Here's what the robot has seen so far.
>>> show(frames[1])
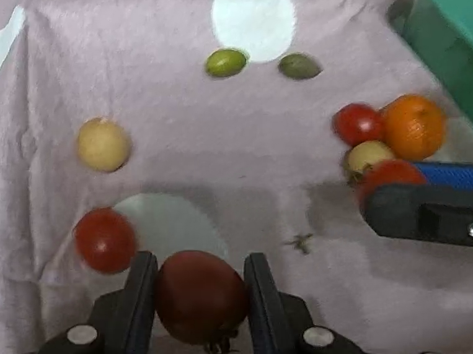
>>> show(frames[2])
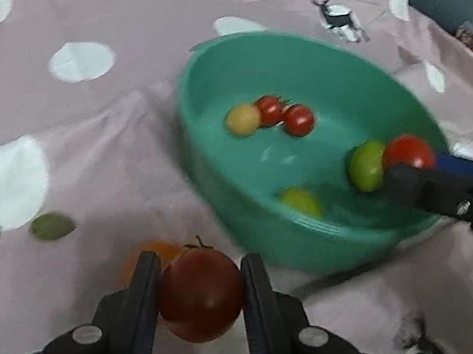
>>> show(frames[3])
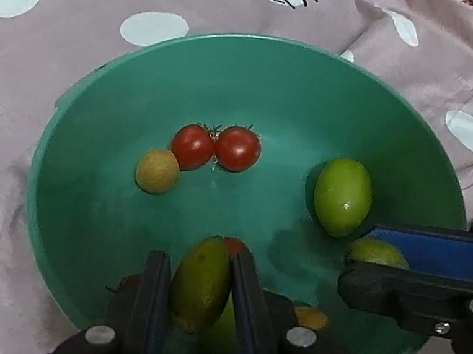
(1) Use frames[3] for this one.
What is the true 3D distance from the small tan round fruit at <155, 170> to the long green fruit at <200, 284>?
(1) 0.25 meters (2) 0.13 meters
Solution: (2) 0.13 meters
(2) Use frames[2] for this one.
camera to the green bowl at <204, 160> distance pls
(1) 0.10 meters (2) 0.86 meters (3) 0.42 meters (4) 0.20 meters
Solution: (4) 0.20 meters
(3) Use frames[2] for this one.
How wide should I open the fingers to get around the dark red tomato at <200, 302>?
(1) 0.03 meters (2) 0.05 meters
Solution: (1) 0.03 meters
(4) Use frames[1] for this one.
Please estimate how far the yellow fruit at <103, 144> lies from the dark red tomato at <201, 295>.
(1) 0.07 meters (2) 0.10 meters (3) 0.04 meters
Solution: (2) 0.10 meters
